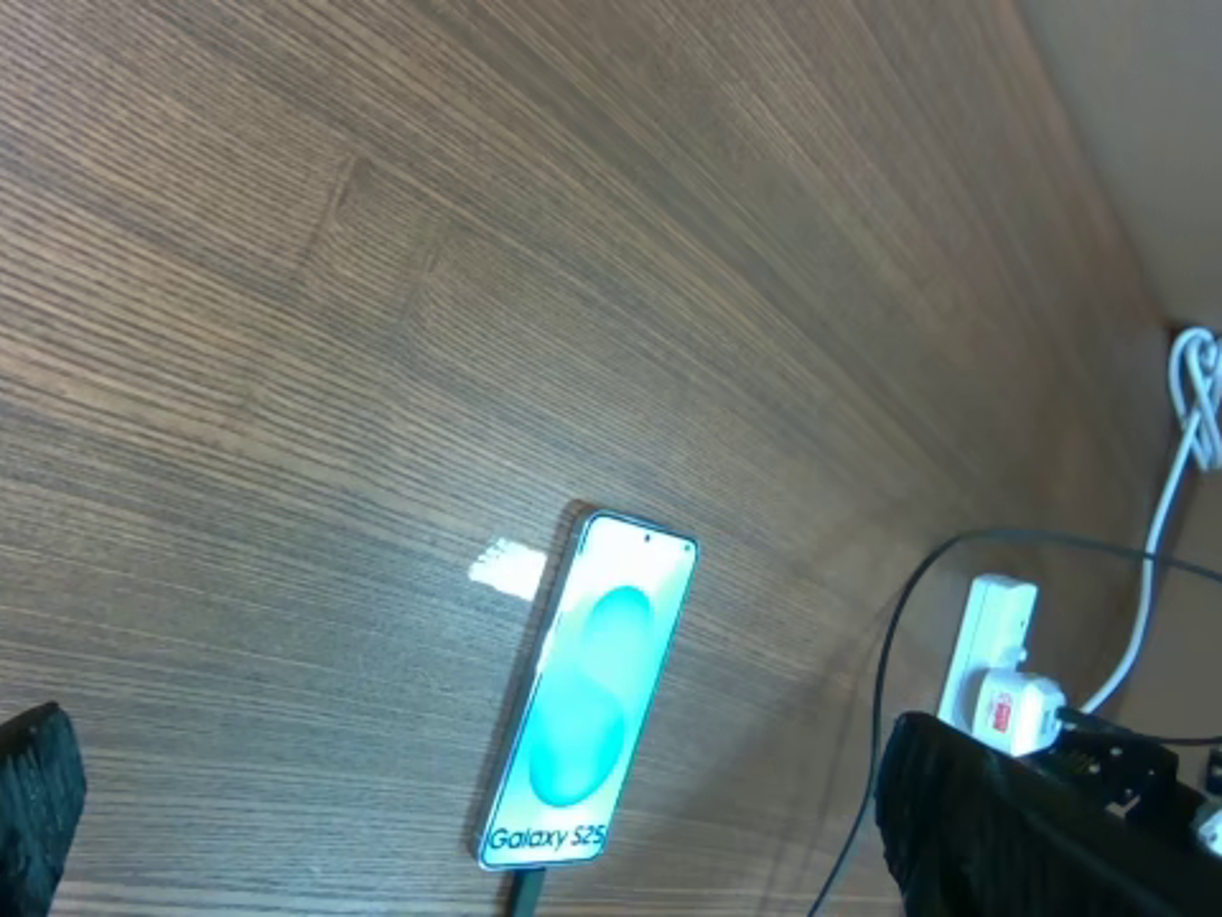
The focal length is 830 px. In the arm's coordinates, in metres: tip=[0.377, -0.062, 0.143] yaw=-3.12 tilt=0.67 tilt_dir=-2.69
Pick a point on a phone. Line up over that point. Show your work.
Phone: at (625, 582)
Going straight down, the gripper lands at: (141, 490)
Error right in the image ≈ 0.178 m
Error up in the image ≈ -0.060 m
Image right, in the arm's axes = (cos(yaw), sin(yaw)) = (cos(-3.12), sin(-3.12)) = (-1.000, -0.022)
Image up, in the arm's axes = (-sin(yaw), cos(yaw)) = (0.022, -1.000)
Move = error right × image right + error up × image up = 0.178 × (-1.000, -0.022) + (-0.060) × (0.022, -1.000) = (-0.179, 0.056) m
New position = tip + move = (0.377, -0.062) + (-0.179, 0.056) = (0.198, -0.006) m
Length of the move = √((-0.179)² + 0.056²) = 0.188 m
Lined up before moving (within 0.02 m)? 0.188 ≥ 0.02, so no
